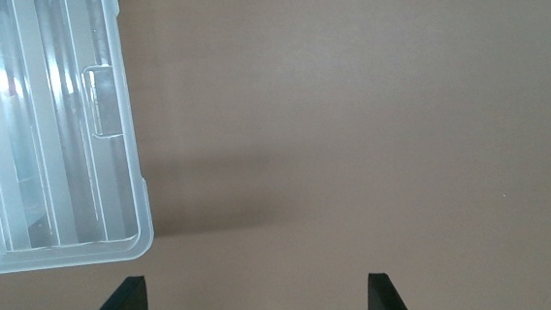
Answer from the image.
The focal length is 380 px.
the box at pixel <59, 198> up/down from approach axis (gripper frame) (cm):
down: 5
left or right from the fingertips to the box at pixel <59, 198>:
left
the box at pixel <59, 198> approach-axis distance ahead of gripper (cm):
33
